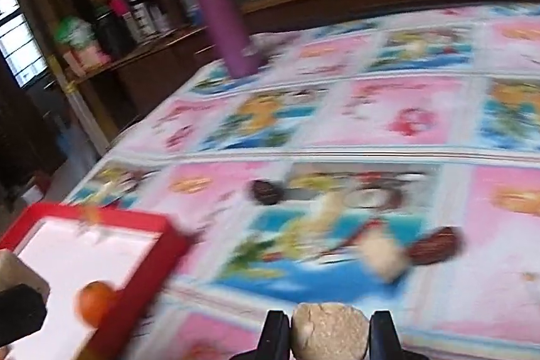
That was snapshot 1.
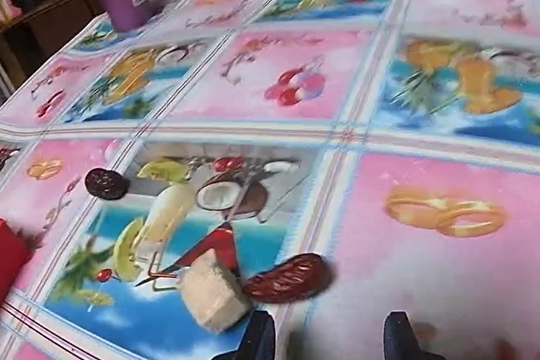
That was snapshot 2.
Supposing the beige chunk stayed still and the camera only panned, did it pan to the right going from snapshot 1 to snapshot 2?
yes
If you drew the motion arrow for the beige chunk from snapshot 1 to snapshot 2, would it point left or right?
left
